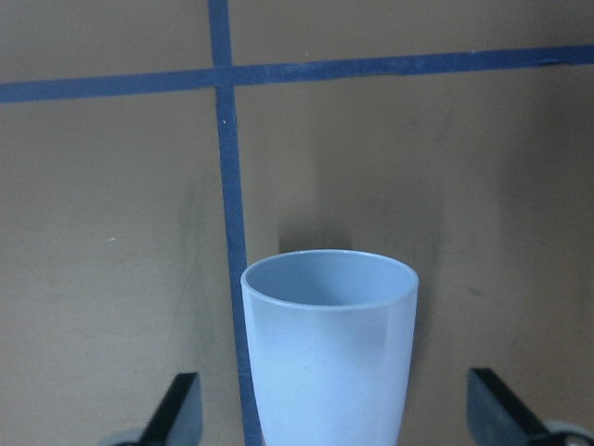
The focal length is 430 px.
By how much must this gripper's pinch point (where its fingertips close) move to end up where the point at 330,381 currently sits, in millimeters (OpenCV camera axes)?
(0, 3, 7)

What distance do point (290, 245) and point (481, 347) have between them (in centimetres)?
12.2

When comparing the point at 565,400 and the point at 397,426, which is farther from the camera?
the point at 565,400

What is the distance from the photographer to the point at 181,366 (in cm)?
24.1

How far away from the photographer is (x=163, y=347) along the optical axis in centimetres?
24.0

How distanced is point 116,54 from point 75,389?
0.184 m

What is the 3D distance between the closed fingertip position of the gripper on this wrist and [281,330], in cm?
2.6

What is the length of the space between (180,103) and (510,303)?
209mm

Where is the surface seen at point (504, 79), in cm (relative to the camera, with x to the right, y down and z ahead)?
(10.7, -7.5, 22.3)

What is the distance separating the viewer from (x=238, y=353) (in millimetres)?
241

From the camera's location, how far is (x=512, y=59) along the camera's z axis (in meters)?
0.222

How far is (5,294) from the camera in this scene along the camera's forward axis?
0.234 meters

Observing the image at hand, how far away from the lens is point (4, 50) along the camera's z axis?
21.7 cm

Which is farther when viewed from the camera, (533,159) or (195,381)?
(533,159)

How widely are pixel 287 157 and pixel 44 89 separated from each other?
0.129m

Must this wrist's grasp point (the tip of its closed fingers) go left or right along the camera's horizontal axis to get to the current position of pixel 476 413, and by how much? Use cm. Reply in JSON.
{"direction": "right", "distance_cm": 4.5}

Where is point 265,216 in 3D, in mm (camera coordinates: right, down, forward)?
(-17, -4, 231)

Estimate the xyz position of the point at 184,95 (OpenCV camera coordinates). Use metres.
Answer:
(-0.059, -0.067, 0.222)

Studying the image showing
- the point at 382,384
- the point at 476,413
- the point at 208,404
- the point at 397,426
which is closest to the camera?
the point at 476,413

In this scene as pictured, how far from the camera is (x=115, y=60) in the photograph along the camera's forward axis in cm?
21.9

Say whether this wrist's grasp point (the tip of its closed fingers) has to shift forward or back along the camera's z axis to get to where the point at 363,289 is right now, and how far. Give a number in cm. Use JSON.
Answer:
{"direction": "forward", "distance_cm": 6.4}

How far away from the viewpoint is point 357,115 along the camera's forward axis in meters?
0.224

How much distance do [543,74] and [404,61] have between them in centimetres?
7.3

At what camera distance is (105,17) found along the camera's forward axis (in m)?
0.216

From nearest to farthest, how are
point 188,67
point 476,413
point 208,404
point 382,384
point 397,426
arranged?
point 476,413
point 382,384
point 397,426
point 188,67
point 208,404

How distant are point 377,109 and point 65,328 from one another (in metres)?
0.207

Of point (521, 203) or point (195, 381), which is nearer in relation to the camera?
point (195, 381)
